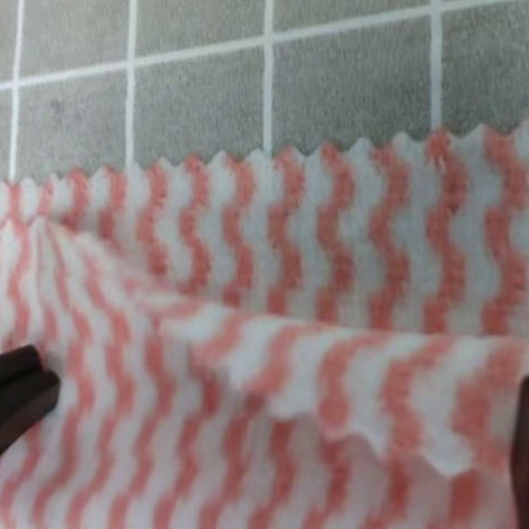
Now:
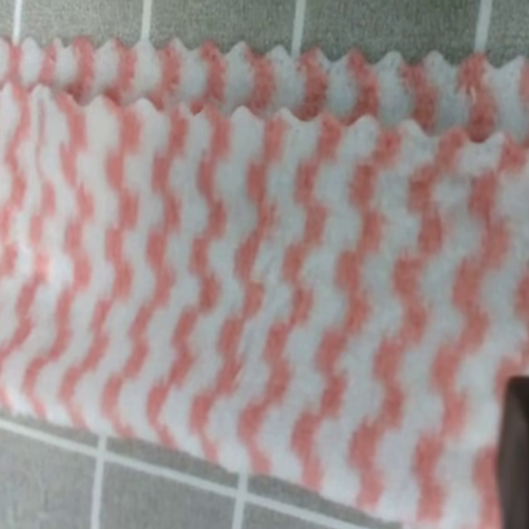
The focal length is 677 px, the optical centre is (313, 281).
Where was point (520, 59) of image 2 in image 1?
[481, 126]
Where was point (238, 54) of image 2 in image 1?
[219, 162]
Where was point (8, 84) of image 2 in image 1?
[9, 221]
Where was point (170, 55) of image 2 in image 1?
[157, 173]
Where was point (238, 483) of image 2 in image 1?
out of view
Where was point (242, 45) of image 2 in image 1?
[222, 153]
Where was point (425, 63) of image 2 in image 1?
[393, 143]
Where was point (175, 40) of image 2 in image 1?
[161, 159]
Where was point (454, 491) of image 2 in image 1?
out of view
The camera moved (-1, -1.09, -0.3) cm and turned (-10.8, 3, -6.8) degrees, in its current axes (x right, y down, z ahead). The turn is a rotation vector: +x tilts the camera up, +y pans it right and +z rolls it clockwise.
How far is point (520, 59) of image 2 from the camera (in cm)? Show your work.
Match in image 1: (481, 126)
Lens distortion: small
Without the rotation = (481, 126) rotated by (10.8, -3, 6.8) degrees = (479, 8)
Shift in y = 8 - 59 = -51 px
Pixels from centre = 8 - 281 = -273 px
Depth = (focal length * move down - pixels from centre * move ahead) / shift = (677 * (-1.09) - (-273) * (-0.3)) / (-51) = (-737.93 - 81.9) / (-51) = -819.83 / (-51) = 16.1 cm
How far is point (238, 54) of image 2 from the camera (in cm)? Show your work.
Match in image 1: (219, 162)
Lens distortion: small
Without the rotation = (219, 162) rotated by (10.8, -3, 6.8) degrees = (200, 9)
Shift in y = 9 - 54 = -45 px
Pixels from centre = 9 - 281 = -272 px
Depth = (focal length * move down - pixels from centre * move ahead) / shift = (677 * (-1.09) - (-272) * (-0.3)) / (-45) = (-737.93 - 81.6) / (-45) = -819.53 / (-45) = 18.2 cm
